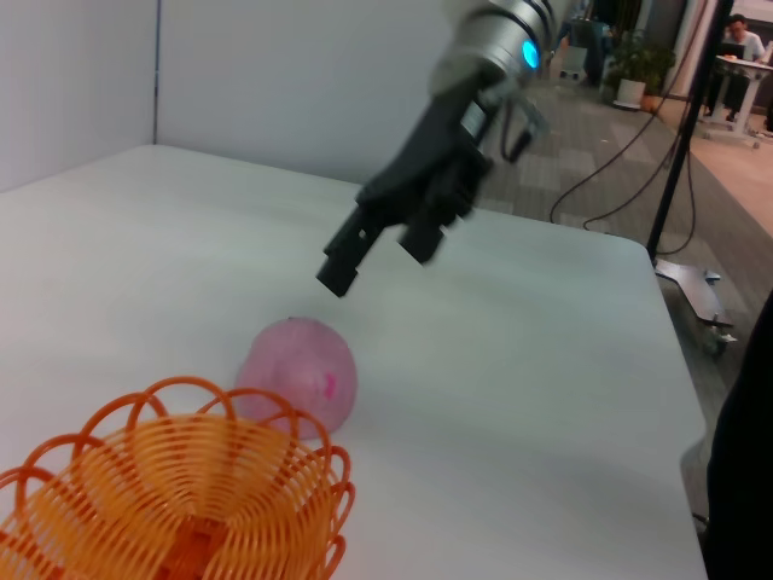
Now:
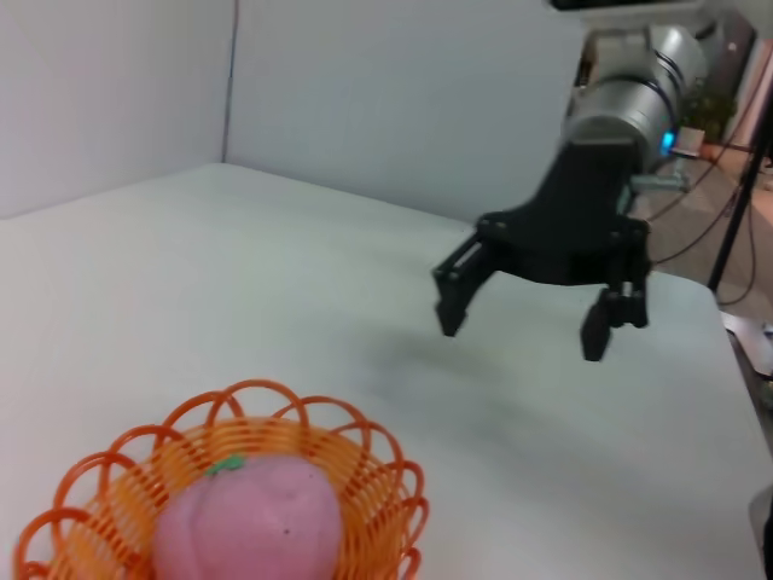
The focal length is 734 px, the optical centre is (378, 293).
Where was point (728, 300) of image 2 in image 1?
[671, 249]
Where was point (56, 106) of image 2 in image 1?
out of view
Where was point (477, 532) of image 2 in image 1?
[413, 508]
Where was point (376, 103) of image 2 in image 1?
[304, 76]
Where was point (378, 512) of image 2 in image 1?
[308, 500]
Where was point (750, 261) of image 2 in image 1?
[691, 210]
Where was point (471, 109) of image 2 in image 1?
[400, 77]
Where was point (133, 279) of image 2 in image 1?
[56, 276]
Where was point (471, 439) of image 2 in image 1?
[408, 414]
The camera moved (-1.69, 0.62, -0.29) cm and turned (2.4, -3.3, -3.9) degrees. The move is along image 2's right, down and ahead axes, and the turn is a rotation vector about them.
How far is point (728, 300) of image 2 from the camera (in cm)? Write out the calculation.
Same point in image 1: (671, 249)
Lens distortion: small
Without the rotation = (671, 249) rotated by (-2.4, 3.3, 3.9) degrees = (722, 301)
Parallax in x = 722 - 728 = -6 px, too small to triangulate
Depth ~ 245.1 cm
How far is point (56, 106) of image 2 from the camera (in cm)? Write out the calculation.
Same point in image 1: out of view, so can't triangulate
Depth ~ 60.1 cm
